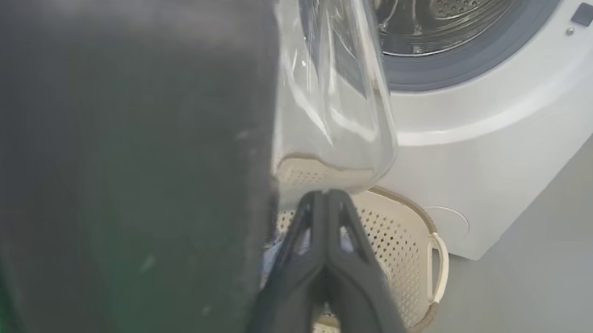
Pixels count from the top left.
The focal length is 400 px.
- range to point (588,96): 41.8 centimeters.
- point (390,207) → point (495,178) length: 15.7 centimeters.
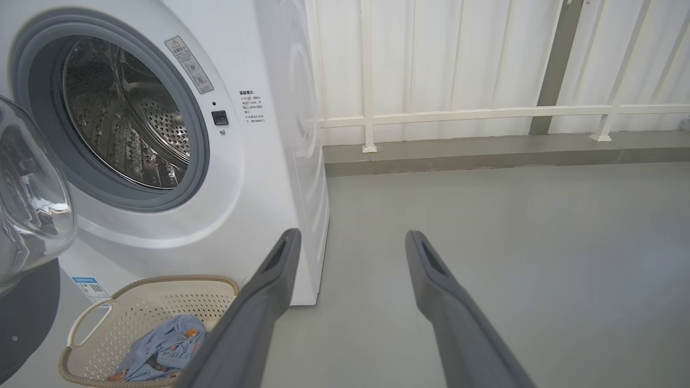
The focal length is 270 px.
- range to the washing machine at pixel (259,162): 42.1 centimeters.
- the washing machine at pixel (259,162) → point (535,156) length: 120.6 centimeters.
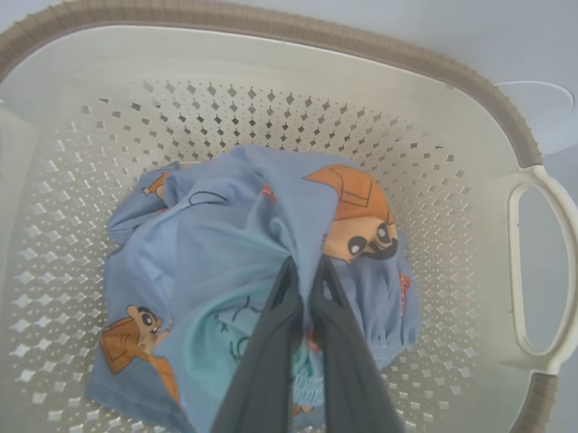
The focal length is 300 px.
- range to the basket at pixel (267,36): 15.1 centimeters.
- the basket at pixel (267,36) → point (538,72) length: 16.1 centimeters.
